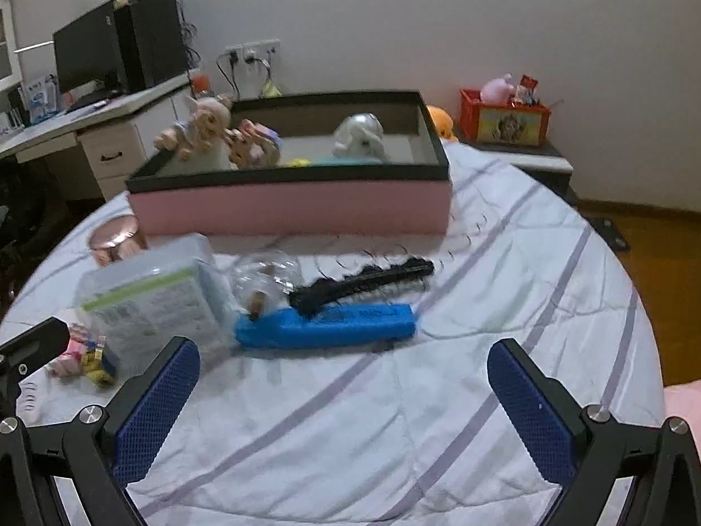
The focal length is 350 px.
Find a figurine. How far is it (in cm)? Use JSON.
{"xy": [358, 136], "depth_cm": 32.2}
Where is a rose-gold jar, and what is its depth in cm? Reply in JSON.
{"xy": [116, 240], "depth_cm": 20.6}
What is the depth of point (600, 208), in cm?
142.2
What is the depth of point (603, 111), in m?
1.15
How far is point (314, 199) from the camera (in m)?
0.25
